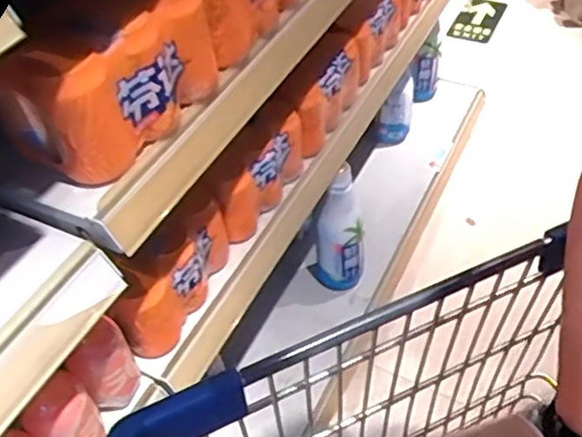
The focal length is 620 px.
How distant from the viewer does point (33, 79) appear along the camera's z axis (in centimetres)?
48.5

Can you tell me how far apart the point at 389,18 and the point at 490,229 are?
0.729 meters

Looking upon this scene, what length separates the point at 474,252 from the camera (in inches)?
62.70

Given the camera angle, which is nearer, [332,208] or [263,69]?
[263,69]

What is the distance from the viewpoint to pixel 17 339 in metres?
0.492

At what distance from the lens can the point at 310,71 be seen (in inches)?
34.68

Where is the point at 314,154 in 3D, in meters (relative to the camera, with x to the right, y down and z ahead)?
(0.037, -0.102, 0.983)

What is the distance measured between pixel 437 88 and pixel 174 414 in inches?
55.47

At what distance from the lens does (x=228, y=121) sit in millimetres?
641

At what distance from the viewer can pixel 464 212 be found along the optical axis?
1549 millimetres

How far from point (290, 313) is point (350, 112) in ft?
1.437

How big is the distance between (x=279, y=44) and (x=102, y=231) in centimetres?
31.1

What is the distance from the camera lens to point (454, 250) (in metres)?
1.545

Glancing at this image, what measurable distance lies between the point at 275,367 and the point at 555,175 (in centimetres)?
179.8

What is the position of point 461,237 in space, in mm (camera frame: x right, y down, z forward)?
(426, 46, 1560)

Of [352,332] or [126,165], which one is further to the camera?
[126,165]

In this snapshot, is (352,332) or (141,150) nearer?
(352,332)

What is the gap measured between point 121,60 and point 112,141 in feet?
0.228

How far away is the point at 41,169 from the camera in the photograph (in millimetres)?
593

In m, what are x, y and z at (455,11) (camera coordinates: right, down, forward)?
(0.579, -0.728, 2.191)

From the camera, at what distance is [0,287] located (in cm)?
52.3

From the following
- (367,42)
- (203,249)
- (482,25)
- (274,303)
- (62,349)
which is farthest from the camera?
(482,25)

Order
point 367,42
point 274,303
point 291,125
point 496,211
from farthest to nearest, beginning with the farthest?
point 496,211, point 274,303, point 367,42, point 291,125
